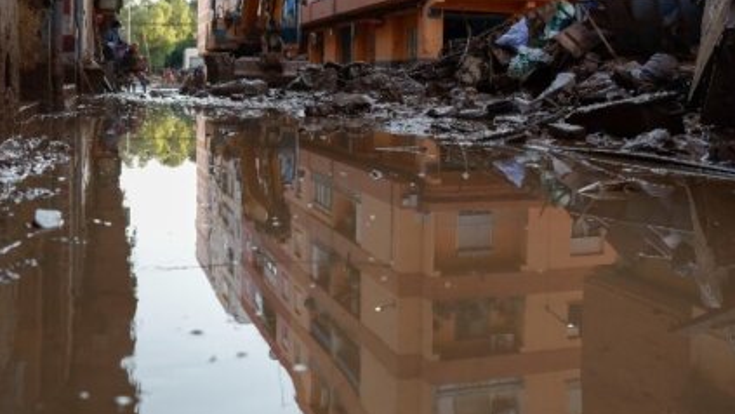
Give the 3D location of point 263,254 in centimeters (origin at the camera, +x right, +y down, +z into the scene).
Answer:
(-36, 16, 297)

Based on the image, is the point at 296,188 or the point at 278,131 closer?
the point at 296,188

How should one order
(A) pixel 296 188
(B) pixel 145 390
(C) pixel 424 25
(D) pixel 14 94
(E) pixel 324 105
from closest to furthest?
(B) pixel 145 390 < (A) pixel 296 188 < (D) pixel 14 94 < (E) pixel 324 105 < (C) pixel 424 25

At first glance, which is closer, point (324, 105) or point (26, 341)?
point (26, 341)

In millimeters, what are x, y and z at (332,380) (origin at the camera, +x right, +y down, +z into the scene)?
(-73, 366, 1818)

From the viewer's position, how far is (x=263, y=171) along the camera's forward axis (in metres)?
5.17

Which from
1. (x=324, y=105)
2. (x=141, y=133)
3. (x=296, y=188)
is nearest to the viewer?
(x=296, y=188)

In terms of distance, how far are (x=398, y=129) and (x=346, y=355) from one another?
6.93 meters

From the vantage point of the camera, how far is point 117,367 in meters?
1.81

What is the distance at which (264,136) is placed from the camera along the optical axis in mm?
7621

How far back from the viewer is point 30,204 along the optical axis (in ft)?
11.5

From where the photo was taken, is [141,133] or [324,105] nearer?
[141,133]

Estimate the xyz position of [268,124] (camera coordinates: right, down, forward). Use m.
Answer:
(-1.06, -0.89, 9.20)

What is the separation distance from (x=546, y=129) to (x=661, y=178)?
2.78 meters

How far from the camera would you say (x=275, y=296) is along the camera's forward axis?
2.45 m

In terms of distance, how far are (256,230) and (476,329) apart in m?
1.40

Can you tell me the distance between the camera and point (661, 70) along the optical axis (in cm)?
926

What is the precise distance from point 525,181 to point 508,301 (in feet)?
8.29

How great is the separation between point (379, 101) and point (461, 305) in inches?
473

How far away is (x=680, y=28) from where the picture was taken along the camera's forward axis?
10726mm

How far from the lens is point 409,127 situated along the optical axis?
9045 millimetres

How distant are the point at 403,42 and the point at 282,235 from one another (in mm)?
29340

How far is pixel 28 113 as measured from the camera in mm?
7760
